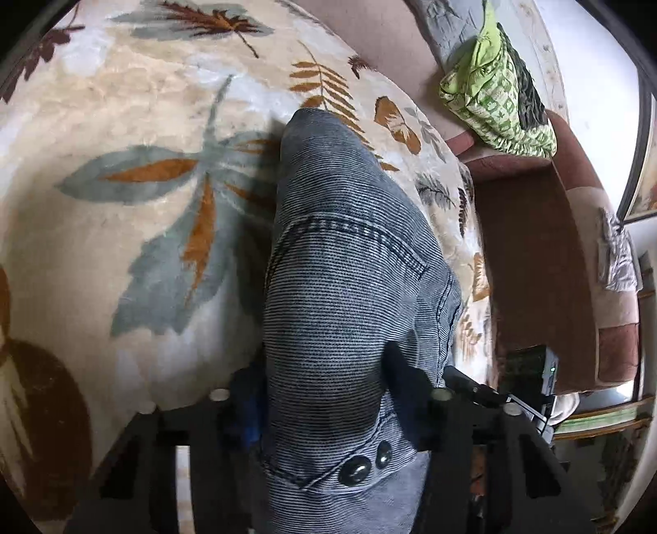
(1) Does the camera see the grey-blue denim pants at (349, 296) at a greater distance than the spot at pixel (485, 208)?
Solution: no
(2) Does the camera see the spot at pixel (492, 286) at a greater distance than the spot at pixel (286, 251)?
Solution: yes
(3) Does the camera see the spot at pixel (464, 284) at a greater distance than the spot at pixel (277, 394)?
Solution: yes
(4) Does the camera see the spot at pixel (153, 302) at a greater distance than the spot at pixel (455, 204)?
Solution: no
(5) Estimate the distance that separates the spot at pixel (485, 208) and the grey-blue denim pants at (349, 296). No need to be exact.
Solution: 820 mm
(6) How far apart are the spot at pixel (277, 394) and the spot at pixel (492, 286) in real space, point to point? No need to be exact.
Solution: 726 mm
